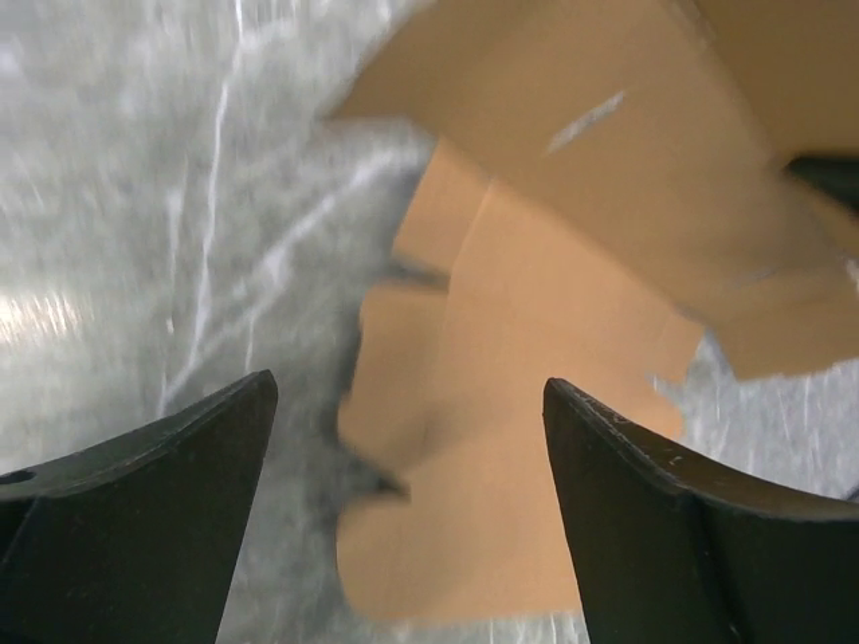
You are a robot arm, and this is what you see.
How far must the arm move sideways so the gripper is aligned with the brown cardboard paper box at (607, 211), in m? Just the number. Positive means right.
Answer: 0.084
Give the along-axis distance from the fingertip plane to the brown cardboard paper box at (607, 211). [m] Just the number.
Answer: 0.107
